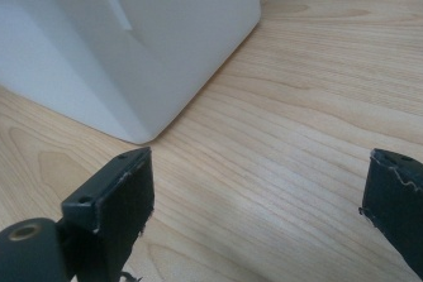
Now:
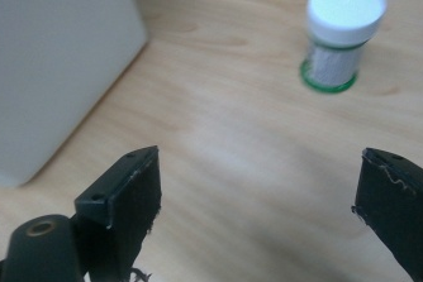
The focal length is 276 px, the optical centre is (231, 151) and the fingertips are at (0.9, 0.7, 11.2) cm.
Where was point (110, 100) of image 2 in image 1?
[228, 70]
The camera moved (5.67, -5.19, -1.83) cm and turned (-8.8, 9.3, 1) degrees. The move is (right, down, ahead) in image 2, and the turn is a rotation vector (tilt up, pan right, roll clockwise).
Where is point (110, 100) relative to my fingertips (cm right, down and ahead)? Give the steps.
Same point in image 1: (228, 70)
Lens distortion: small
With the camera's turn undone = (228, 70) rotated by (8.8, -9.3, -1) degrees = (179, 20)
Disparity in y = 20 - 100 = -80 px
Pixels from centre = 20 - 151 = -131 px
Depth = (focal length · move down - pixels from centre · move ahead) / disparity = (276 · (-5.19) - (-131) · (-1.83)) / (-80) = (-1432.44 - 239.73) / (-80) = -1672.17 / (-80) = 20.9 cm
Right of the camera = (x - centre x) · depth / focal length = (110 - 231) · 20.9 / 276 = -9.2 cm
Down from the camera = (y - centre y) · depth / focal length = (100 - 151) · 20.9 / 276 = -3.9 cm
From the fingertips = (right, down, depth) - fingertips = (-9.2, -3.9, 20.9) - (0.9, 0.7, 11.2) = (-10.1, -4.6, 9.7) cm
Between the fingers? no
